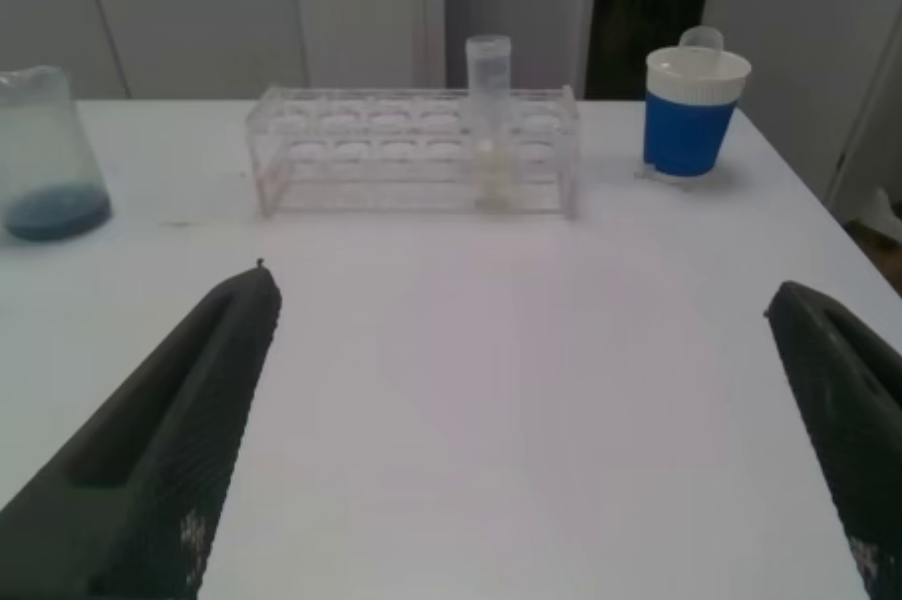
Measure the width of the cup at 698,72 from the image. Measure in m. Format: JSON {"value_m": 0.067}
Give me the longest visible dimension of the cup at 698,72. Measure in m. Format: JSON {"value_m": 0.117}
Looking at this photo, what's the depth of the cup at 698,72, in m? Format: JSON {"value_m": 0.487}
